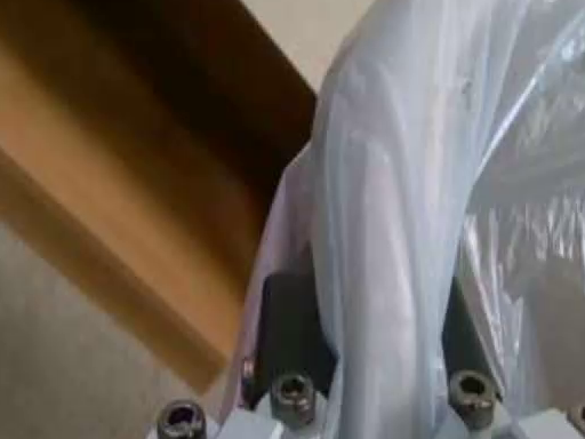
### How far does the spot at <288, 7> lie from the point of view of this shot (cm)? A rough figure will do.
35 cm.

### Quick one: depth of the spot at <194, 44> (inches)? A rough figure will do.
28 in.

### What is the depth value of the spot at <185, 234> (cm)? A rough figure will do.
55 cm.

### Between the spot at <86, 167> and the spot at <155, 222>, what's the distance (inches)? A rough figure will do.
3 in.

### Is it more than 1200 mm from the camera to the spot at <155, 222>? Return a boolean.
False

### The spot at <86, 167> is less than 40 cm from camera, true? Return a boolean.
False

